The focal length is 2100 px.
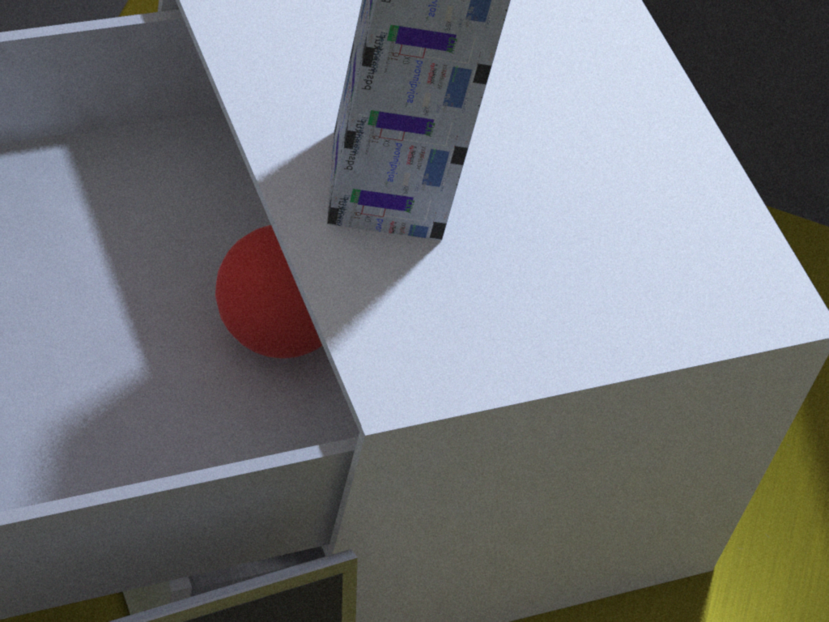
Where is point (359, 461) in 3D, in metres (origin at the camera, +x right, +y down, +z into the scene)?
(-0.030, 0.082, 1.141)

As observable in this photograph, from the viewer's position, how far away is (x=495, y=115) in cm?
129.2

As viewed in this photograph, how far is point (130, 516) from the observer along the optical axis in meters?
1.122

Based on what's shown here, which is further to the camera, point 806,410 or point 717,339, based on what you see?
point 806,410

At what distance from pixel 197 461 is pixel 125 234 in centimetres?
17.9

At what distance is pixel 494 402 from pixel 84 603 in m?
0.333

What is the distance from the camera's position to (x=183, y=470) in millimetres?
1237

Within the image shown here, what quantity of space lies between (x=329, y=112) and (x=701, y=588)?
418mm

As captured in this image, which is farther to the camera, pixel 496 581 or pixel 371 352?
pixel 496 581

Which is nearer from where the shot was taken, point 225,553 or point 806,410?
point 225,553

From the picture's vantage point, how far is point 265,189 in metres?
1.221

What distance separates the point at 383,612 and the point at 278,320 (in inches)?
7.71

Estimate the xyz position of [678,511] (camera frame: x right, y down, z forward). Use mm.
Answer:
(168, 127, 1334)

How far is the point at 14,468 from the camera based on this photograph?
1217mm

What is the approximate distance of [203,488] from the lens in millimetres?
1127

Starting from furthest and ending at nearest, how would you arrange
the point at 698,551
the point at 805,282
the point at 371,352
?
the point at 698,551 > the point at 805,282 > the point at 371,352

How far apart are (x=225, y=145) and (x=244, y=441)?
0.241 metres

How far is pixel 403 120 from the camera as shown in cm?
114.3

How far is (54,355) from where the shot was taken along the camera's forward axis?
1.272 meters

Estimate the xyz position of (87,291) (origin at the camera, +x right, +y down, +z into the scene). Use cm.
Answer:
(-20.3, -1.2, 130.8)

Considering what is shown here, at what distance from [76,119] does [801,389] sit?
499 mm

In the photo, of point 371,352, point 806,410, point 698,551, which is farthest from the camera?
point 806,410

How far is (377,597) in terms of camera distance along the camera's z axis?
1276 millimetres
